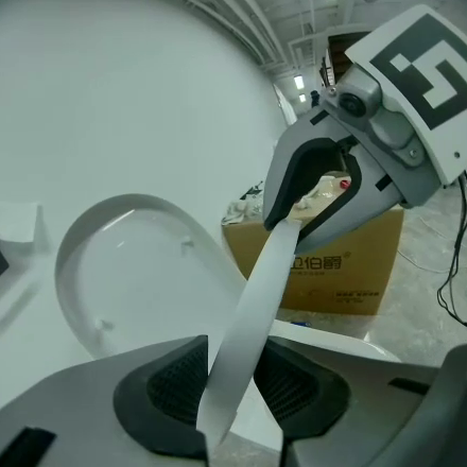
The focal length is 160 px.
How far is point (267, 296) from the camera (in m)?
0.10
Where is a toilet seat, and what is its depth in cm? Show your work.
Pixel: (247, 317)
Edges: (229, 327), (265, 342)
Size in the image = sqrt((265 - 229)^2 + (342 - 327)^2) = 39 px
True size ≈ 2.3 cm
Depth = focal length * true size / size in the image = 160 * 2.3 / 39 = 9.4 cm
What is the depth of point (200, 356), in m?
0.08
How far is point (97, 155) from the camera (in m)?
0.34
